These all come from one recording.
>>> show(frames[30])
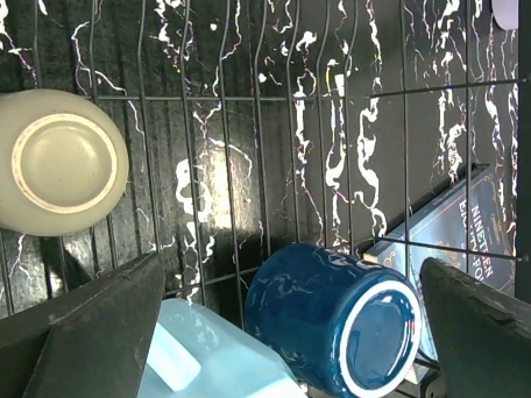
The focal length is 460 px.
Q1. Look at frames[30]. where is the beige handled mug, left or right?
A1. left

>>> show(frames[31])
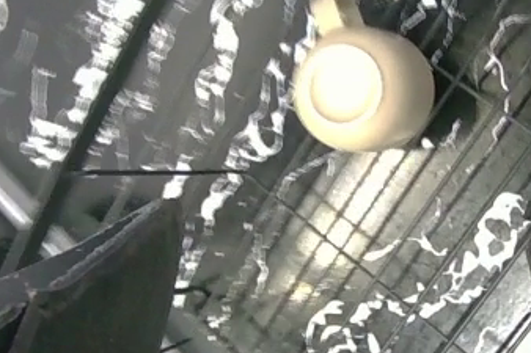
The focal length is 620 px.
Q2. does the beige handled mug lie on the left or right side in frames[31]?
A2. right

